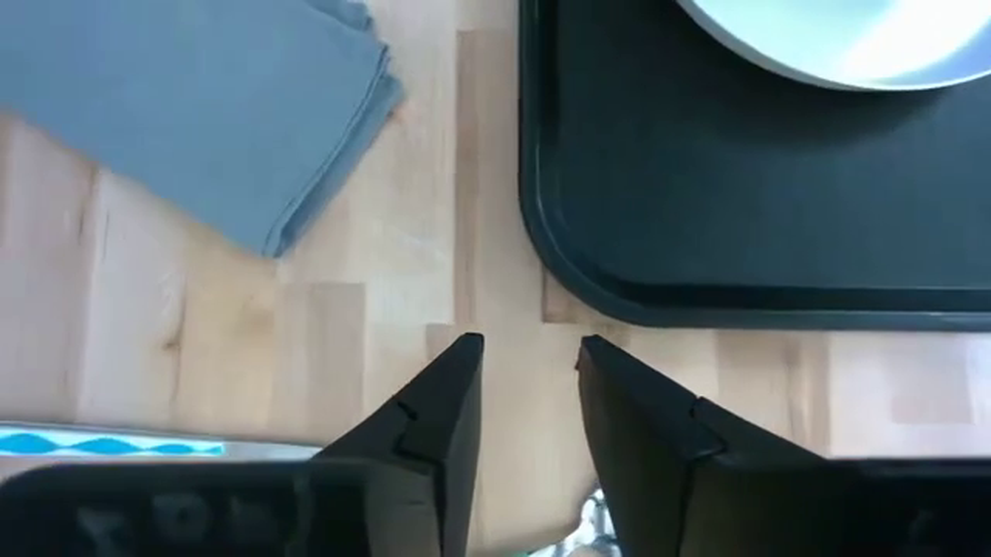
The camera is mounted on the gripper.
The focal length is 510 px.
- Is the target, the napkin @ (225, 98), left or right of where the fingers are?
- left
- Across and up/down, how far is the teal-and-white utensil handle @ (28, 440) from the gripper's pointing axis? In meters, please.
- left: 0.223 meters, down: 0.094 meters
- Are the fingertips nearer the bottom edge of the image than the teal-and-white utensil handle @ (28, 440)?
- no
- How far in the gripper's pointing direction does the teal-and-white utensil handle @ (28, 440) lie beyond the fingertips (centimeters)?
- 9.1 centimeters
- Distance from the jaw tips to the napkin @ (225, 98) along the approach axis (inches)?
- 6.9 inches
